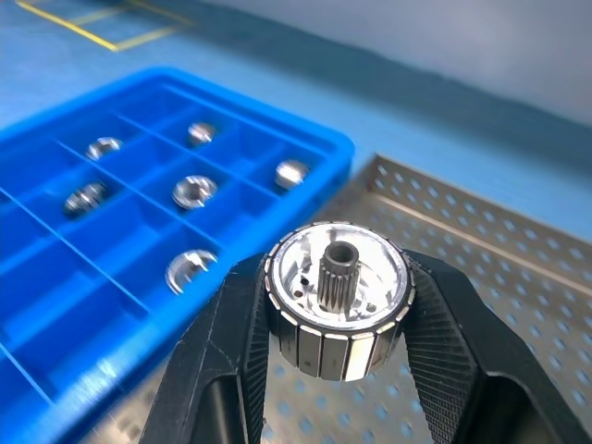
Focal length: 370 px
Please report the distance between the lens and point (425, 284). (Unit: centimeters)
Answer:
It's about 7.5 cm away.
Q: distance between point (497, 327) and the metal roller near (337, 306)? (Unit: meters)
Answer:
Straight line: 0.030 m.
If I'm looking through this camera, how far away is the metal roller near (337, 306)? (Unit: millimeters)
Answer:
Estimated at 79 mm.
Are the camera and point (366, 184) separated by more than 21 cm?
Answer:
yes
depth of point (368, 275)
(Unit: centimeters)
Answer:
About 8.4 cm from the camera.
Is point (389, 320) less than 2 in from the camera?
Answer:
no
